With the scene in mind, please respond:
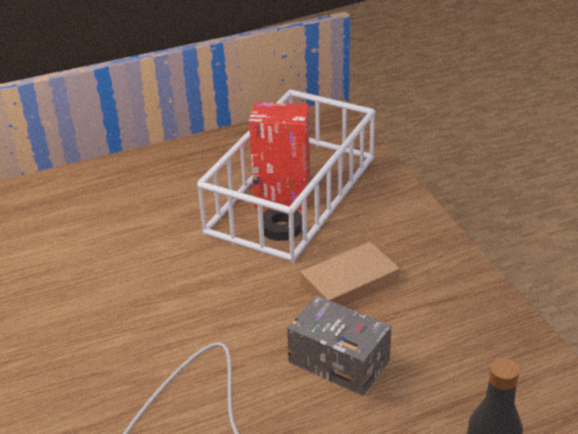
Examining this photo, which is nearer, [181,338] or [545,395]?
[545,395]

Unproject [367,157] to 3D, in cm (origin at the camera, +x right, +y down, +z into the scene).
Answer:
(14.2, -10.7, 169.7)

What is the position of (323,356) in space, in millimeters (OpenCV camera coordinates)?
(47, 189, 1265)

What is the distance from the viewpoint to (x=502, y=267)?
258.1 centimetres

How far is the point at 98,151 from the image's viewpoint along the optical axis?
1738mm

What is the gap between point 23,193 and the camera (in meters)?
1.660

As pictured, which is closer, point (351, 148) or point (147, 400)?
point (147, 400)

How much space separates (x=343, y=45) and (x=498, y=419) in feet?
3.219

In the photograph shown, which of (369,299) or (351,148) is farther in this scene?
(351,148)

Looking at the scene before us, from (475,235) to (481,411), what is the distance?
5.606 ft

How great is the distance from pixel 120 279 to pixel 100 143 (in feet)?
1.187

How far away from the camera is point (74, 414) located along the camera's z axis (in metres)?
1.254

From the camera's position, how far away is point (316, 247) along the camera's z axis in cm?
151.7

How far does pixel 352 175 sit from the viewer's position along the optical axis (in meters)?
1.631

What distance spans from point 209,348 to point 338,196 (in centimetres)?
39.7

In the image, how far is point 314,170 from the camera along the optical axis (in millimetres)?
1689

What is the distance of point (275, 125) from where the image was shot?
149.5 cm

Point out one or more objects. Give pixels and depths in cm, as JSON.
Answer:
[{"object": "box", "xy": [350, 275], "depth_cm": 141.9}]
